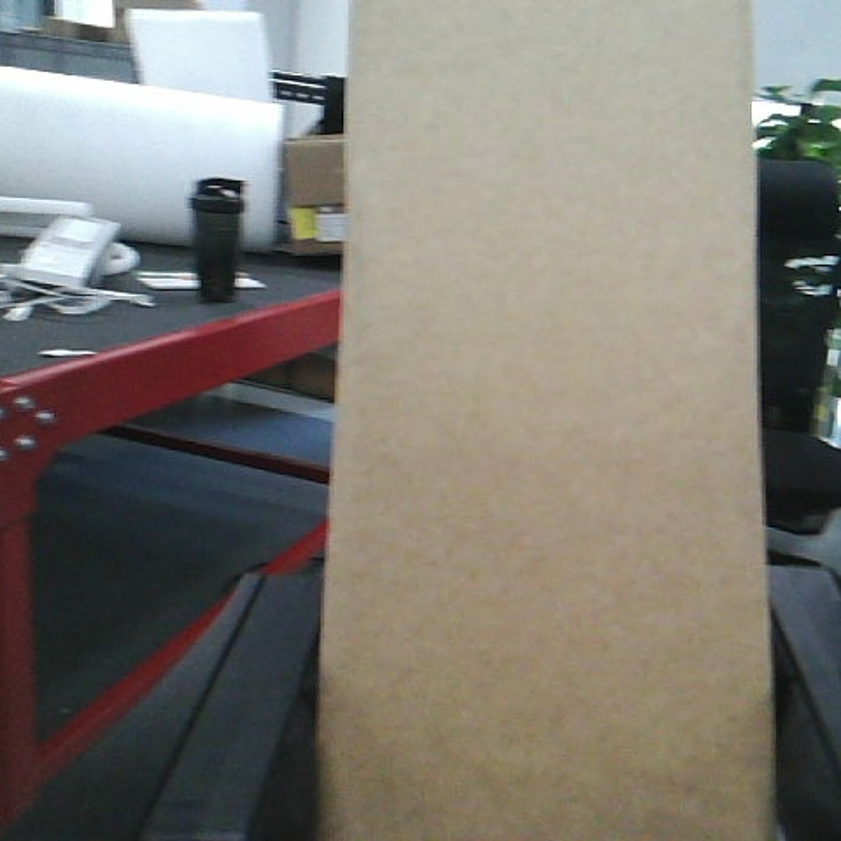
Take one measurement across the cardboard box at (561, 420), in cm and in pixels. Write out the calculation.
Actual size ≈ 4.5 cm
Edge pixels: (339, 420), (757, 420)
Size in the image = 757 − 339 = 418 px
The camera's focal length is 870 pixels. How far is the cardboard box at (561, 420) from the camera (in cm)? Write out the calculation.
Depth = focal length × actual size ÷ size in the image = 870 × 4.5 ÷ 418 = 9.4 cm
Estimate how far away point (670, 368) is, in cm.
9.3
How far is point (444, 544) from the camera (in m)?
0.09
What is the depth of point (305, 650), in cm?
8.7
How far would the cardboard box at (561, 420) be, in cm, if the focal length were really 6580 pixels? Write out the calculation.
Depth = focal length × actual size ÷ size in the image = 6580 × 4.5 ÷ 418 = 70.8 cm
